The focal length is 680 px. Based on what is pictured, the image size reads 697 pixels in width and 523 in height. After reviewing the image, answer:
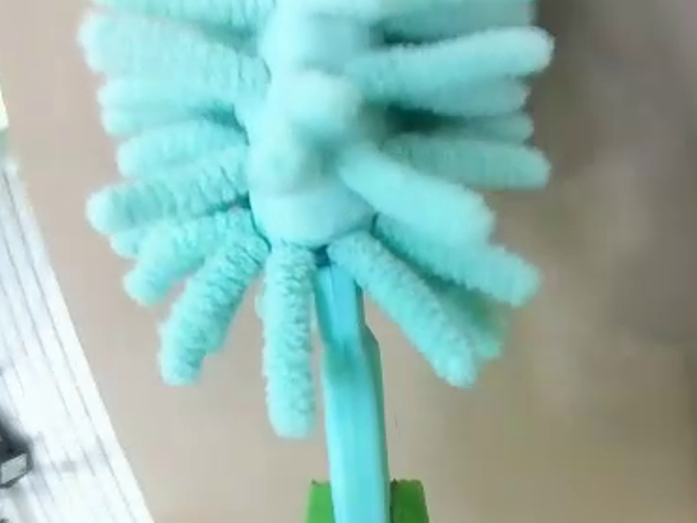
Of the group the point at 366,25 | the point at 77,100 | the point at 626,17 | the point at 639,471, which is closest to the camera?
the point at 366,25

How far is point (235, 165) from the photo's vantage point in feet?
0.334

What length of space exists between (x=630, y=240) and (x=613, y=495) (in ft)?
0.275

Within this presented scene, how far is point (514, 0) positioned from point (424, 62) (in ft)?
0.062

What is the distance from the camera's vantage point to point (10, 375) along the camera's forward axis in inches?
23.71

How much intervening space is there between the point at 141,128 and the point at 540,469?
0.168m

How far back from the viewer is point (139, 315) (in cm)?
28.4

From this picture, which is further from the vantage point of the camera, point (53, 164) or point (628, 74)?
point (53, 164)

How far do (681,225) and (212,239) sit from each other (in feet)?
0.444

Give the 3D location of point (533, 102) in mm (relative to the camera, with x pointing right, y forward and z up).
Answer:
(53, 190, 47)

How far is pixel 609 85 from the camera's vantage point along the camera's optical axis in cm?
17.8

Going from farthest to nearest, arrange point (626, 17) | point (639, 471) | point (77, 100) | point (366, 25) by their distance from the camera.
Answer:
point (77, 100) > point (639, 471) > point (626, 17) > point (366, 25)

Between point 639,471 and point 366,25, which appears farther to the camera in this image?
point 639,471

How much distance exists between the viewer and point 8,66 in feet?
0.976

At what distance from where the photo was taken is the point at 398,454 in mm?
237

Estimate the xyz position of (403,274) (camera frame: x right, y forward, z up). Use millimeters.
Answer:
(8, 99, -2)

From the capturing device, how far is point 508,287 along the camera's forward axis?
10.3 cm

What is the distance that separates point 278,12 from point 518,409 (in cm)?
15.8

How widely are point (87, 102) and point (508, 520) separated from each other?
23.9cm

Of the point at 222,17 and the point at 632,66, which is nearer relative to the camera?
the point at 222,17

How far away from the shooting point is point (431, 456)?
230 millimetres

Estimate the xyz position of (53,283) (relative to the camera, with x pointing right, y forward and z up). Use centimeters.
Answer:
(-25.0, 53.9, -1.5)

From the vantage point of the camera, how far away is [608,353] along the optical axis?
0.194 m
